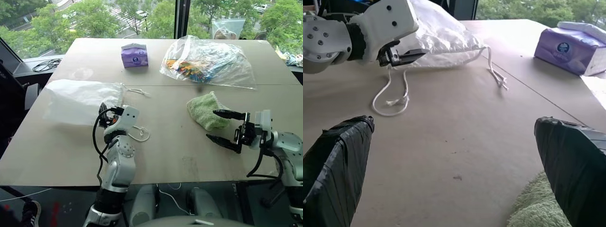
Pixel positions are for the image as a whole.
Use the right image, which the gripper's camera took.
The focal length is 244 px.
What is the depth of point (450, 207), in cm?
19.4
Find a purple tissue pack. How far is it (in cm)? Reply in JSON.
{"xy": [578, 48], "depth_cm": 43.9}
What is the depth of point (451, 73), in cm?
41.4
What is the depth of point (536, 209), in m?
0.15
